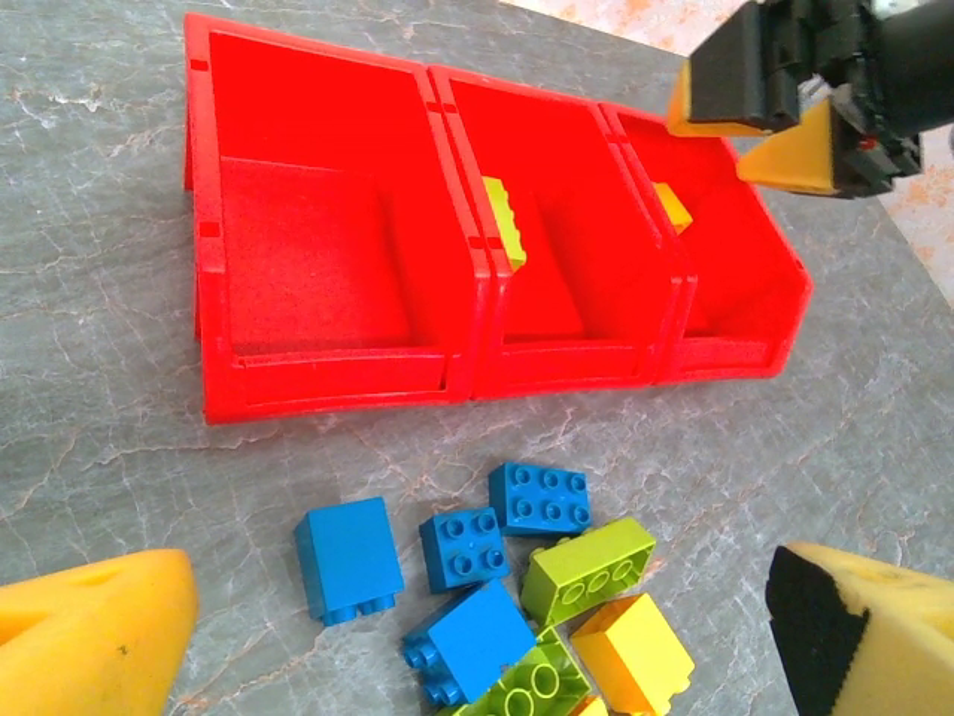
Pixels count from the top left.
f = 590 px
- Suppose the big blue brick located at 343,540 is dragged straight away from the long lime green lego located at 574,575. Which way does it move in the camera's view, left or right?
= left
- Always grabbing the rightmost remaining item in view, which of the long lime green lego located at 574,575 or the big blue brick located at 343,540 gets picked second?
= the big blue brick
